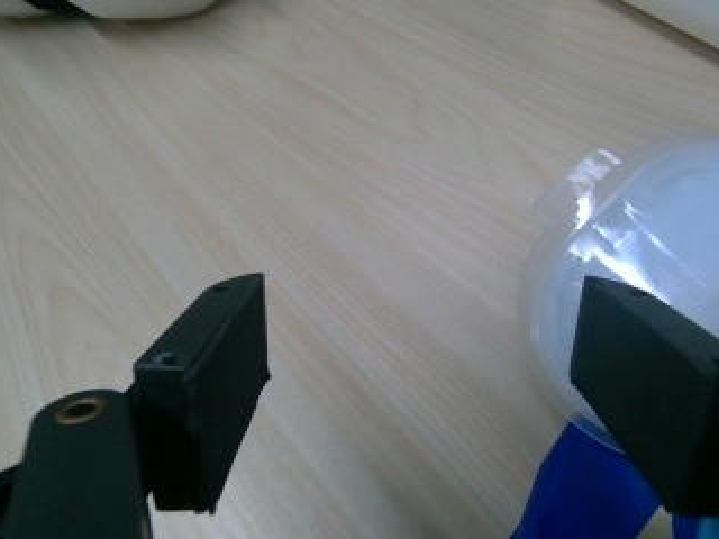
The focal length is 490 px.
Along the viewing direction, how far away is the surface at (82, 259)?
Estimated at 8 in.
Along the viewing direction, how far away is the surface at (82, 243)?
Estimated at 8 in.
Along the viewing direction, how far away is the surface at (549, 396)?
Estimated at 6 in.
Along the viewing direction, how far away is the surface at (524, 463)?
Estimated at 5 in.
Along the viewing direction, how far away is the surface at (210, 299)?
Estimated at 4 in.
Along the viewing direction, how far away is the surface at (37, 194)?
Estimated at 9 in.
